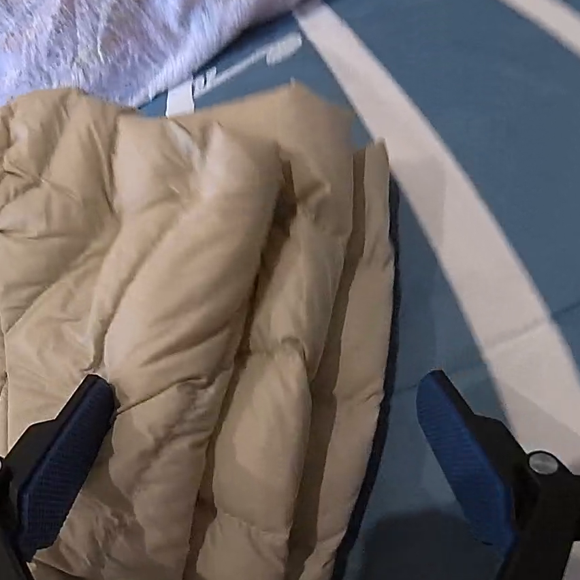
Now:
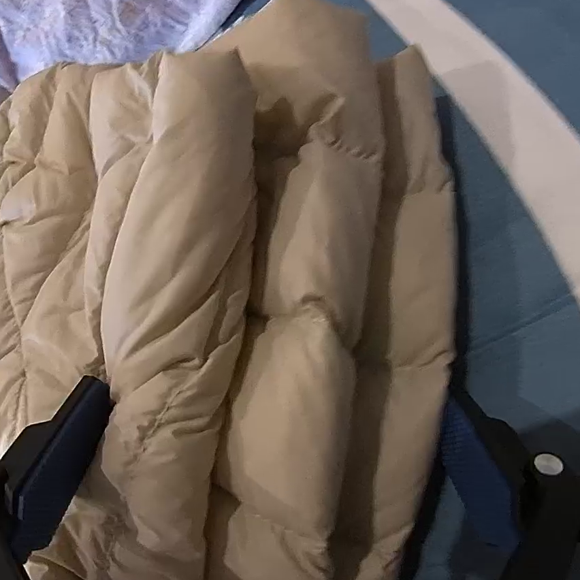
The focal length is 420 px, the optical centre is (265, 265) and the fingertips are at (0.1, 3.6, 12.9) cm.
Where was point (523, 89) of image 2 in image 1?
[459, 184]
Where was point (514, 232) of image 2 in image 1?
[436, 303]
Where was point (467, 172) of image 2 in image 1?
[404, 250]
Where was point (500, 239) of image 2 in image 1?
[424, 308]
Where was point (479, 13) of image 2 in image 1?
[434, 112]
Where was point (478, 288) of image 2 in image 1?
[403, 346]
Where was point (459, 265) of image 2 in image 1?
[391, 327]
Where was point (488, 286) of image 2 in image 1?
[411, 345]
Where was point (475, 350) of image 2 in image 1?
[397, 395]
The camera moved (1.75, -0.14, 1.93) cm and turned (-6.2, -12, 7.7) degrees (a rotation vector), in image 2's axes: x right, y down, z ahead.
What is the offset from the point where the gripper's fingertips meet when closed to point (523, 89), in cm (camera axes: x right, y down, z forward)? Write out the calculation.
Match in image 1: (459, 184)
Lens distortion: too large to triangulate
Depth: about 11.8 cm
Right of the camera: about 9.1 cm
Down from the camera: about -6.2 cm
Offset = (right, down, depth) - fingertips = (9.1, -6.2, 11.8) - (0.1, 3.6, 12.9) = (9.0, -9.8, -1.1) cm
Between the fingers? no
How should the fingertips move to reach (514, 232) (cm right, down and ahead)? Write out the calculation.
Match in image 1: (436, 303)
Lens distortion: too large to triangulate
Depth: about 11.1 cm
Right of the camera: about 7.6 cm
Down from the camera: about -1.0 cm
Offset = (right, down, depth) - fingertips = (7.6, -1.0, 11.1) - (0.1, 3.6, 12.9) = (7.5, -4.6, -1.8) cm
Between the fingers? no
